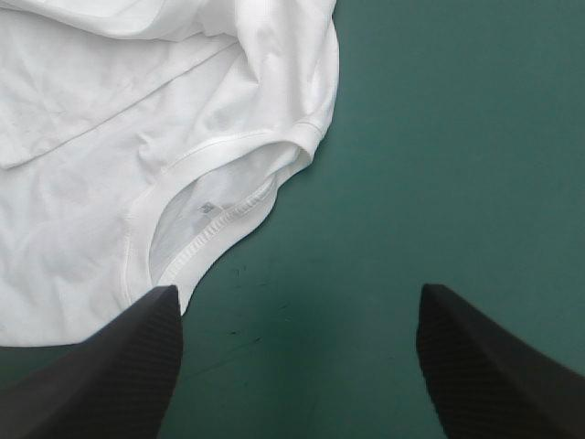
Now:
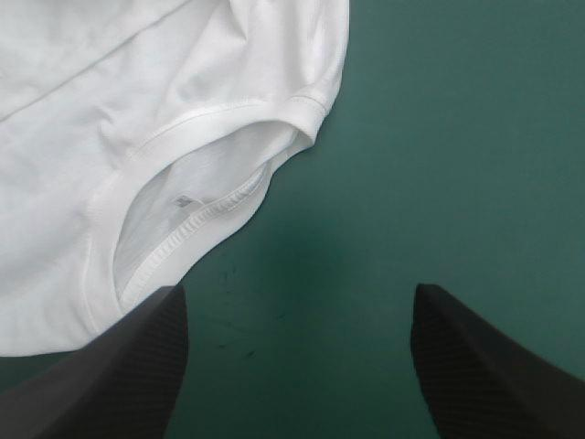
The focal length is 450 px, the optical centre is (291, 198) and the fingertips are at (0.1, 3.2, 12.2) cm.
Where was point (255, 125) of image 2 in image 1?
[265, 147]
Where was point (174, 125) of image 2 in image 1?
[199, 149]
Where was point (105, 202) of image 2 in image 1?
[142, 210]
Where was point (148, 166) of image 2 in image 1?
[178, 181]
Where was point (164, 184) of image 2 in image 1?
[191, 195]
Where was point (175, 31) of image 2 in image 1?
[202, 78]
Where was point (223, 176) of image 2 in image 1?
[239, 188]
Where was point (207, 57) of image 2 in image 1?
[227, 96]
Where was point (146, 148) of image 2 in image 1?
[177, 166]
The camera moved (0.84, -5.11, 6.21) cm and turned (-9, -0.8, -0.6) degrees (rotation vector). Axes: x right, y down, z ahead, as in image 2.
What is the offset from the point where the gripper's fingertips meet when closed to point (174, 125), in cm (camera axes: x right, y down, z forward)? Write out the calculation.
In image 1: (199, 149)
Lens distortion: small
With the camera's turn undone = (199, 149) rotated by (9, 0.8, 0.6) degrees = (204, 75)
Shift in y = 75 − 125 = -50 px
Pixels from centre = 75 − 198 = -123 px
Depth = (focal length × move down − pixels from centre × move ahead) ÷ shift = (450 × (-5.11) − (-123) × 6.21) ÷ (-50) = (-2299.5 − (-763.83)) ÷ (-50) = -1535.67 ÷ (-50) = 30.7 cm
Right of the camera = (x − centre x) × depth ÷ focal length = (174 − 291) × 30.7 ÷ 450 = -8.0 cm
Down from the camera = (y − centre y) × depth ÷ focal length = (125 − 198) × 30.7 ÷ 450 = -5.0 cm
From the fingertips = (right, down, depth) − fingertips = (-8.0, -5.0, 30.7) − (0.1, 3.2, 12.2) = (-8.1, -8.2, 18.5) cm
Is that point where the fingertips would close? no
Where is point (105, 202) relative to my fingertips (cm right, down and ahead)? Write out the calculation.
In image 1: (142, 210)
Lens distortion: small
With the camera's turn undone = (142, 210) rotated by (9, 0.8, 0.6) degrees = (148, 138)
Shift in y = 138 − 202 = -64 px
Pixels from centre = 138 − 198 = -60 px
Depth = (focal length × move down − pixels from centre × move ahead) ÷ shift = (450 × (-5.11) − (-60) × 6.21) ÷ (-64) = (-2299.5 − (-372.6)) ÷ (-64) = -1926.9 ÷ (-64) = 30.1 cm
Right of the camera = (x − centre x) × depth ÷ focal length = (105 − 291) × 30.1 ÷ 450 = -12.4 cm
Down from the camera = (y − centre y) × depth ÷ focal length = (202 − 198) × 30.1 ÷ 450 = 0.3 cm
From the fingertips = (right, down, depth) − fingertips = (-12.4, 0.3, 30.1) − (0.1, 3.2, 12.2) = (-12.5, -2.9, 17.9) cm
Is that point where the fingertips would close? no
